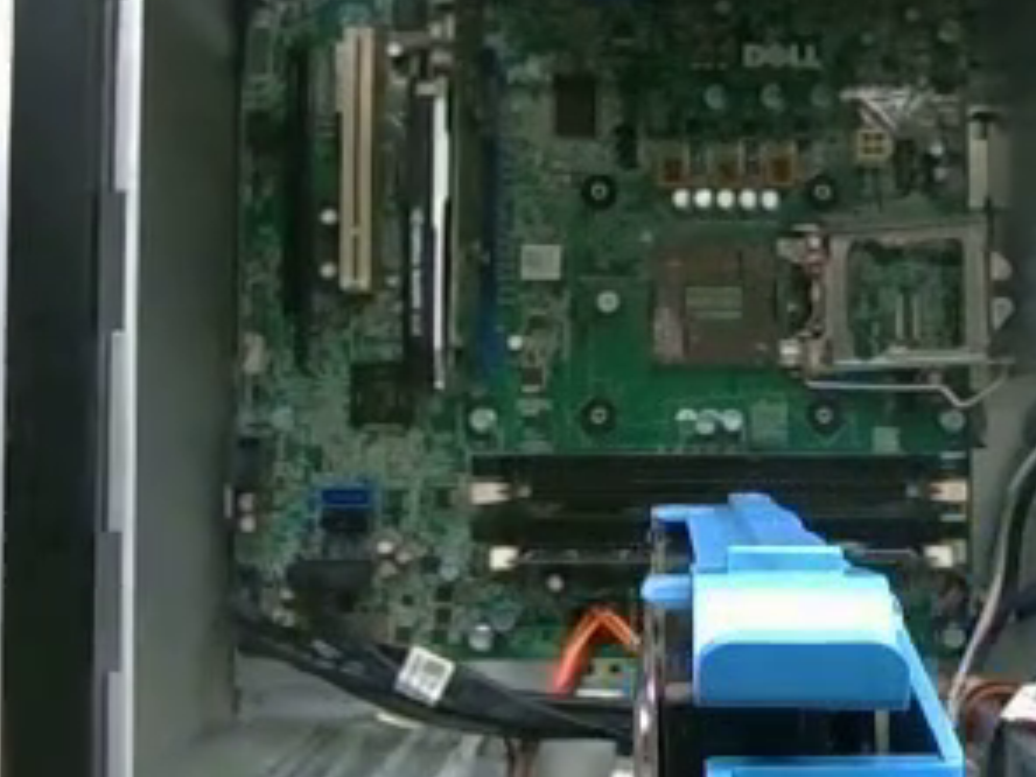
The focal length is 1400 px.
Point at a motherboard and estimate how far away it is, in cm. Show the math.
Pixel: (596, 257)
Edge pixels: (242, 290), (997, 307)
Size in pixels = sqrt((997 - 242)^2 + (307 - 290)^2) = 755 px
Real size ≈ 24.7 cm
Distance from the camera = focal length * real size / size in pixels = 1400 * 24.7 / 755 = 45.8 cm
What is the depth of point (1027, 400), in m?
0.476
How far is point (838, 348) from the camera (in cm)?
45.7
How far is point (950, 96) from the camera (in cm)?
46.9
